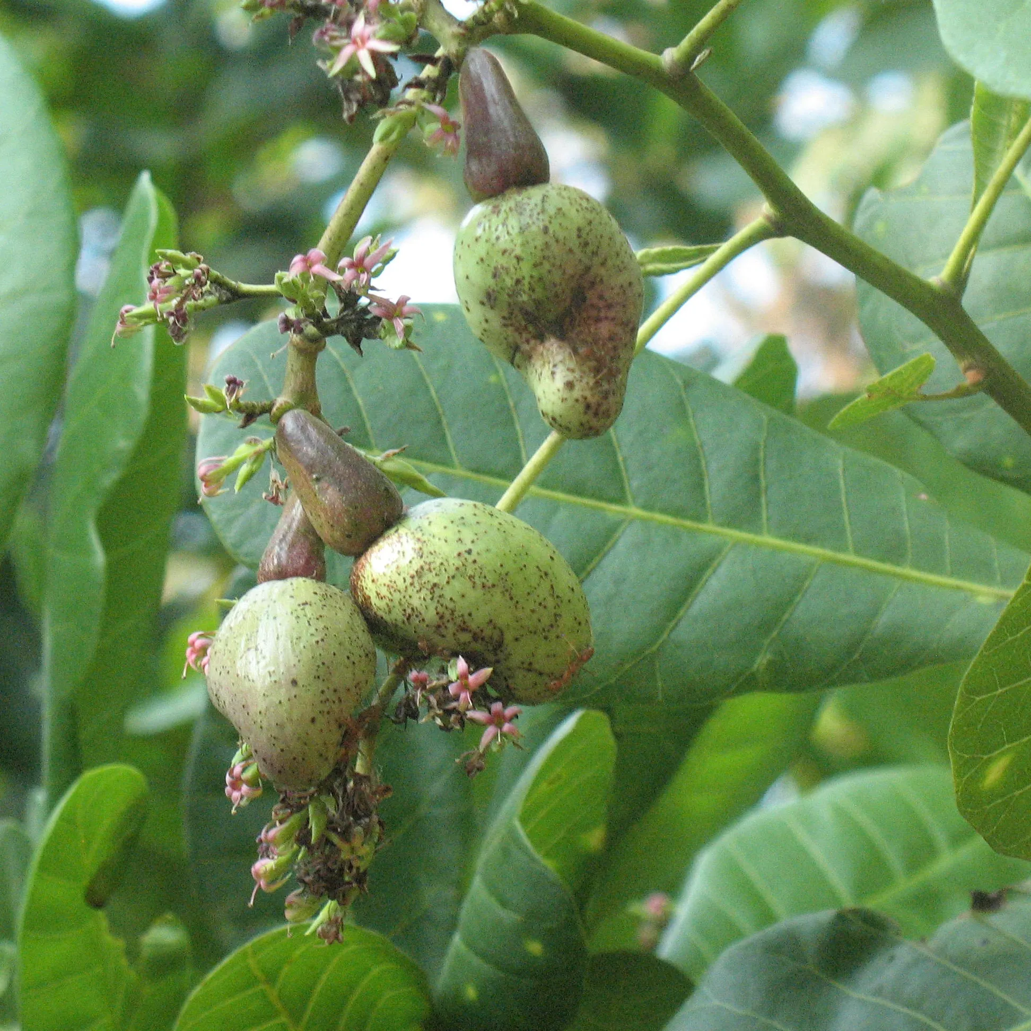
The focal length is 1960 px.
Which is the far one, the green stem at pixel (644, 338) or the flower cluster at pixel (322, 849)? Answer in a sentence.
Out of the green stem at pixel (644, 338) and the flower cluster at pixel (322, 849), the one further from the camera is the green stem.
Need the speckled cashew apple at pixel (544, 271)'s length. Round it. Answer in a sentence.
At full length, the speckled cashew apple at pixel (544, 271) measures close to 6cm.
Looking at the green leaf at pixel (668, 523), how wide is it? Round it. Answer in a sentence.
The real-world width of the green leaf at pixel (668, 523) is close to 6cm.
